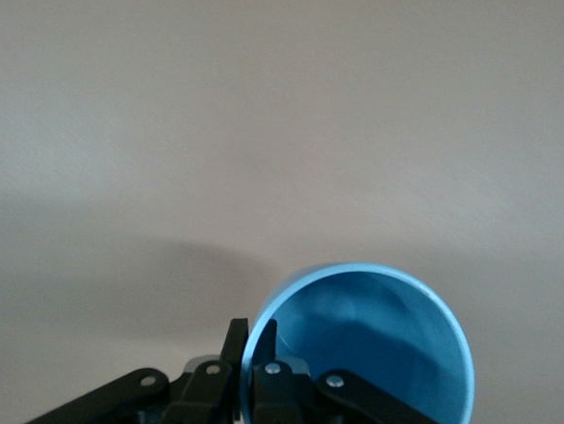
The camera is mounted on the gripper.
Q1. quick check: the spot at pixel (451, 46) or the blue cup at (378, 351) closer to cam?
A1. Going with the blue cup at (378, 351).

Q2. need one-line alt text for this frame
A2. A black two-fingered gripper holds a blue cup by its rim against a plain greyish surface.

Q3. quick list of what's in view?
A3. Blue cup, black gripper fingers, plain greyish surface

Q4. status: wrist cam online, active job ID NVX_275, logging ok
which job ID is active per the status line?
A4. The active job ID is NVX_275.

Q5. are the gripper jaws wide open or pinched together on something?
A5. They're pinched together, with the wall of the cup between them.

